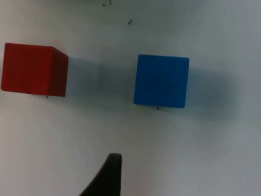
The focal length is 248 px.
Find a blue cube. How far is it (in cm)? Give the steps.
Location: (161, 81)
Edge pixels: (136, 78), (187, 83)
Apparent size = √((187 - 136)² + (83 - 78)²) = 51 px
Physical size ≈ 5.0 cm
Depth = focal length × physical size / apparent size = 248 × 5.0 / 51 = 24.3 cm
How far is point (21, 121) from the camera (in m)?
0.30
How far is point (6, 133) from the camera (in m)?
0.30
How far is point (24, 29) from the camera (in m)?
0.30
